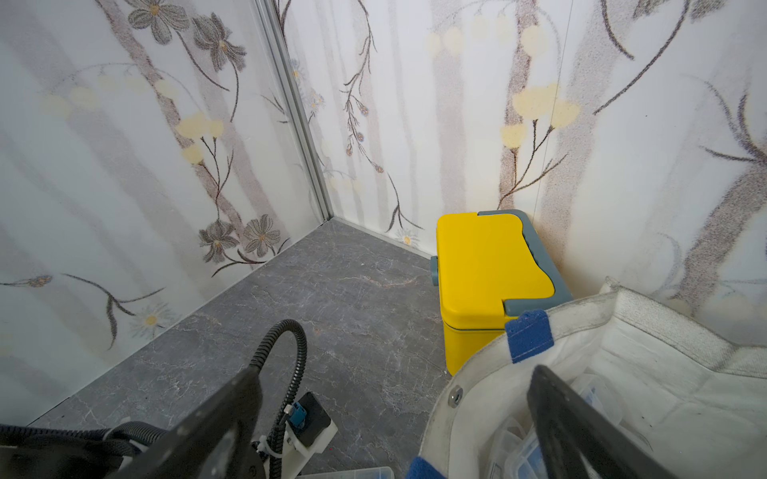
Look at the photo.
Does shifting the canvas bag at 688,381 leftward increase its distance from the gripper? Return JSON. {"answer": false}
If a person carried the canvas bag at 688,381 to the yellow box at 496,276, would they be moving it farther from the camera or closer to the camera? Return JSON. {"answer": "farther"}
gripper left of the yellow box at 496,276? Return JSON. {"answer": true}
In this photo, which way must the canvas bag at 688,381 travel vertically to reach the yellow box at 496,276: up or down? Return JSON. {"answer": "up"}
